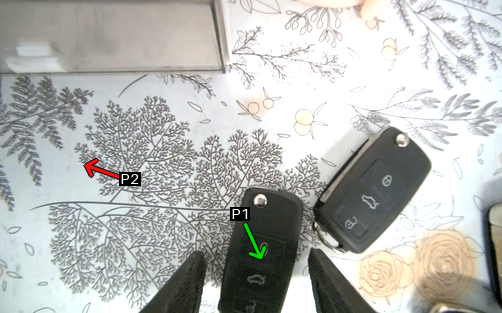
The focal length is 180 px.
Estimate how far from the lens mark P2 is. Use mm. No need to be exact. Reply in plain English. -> Depth: 96 mm.
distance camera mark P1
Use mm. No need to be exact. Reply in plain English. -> Roughly 86 mm.
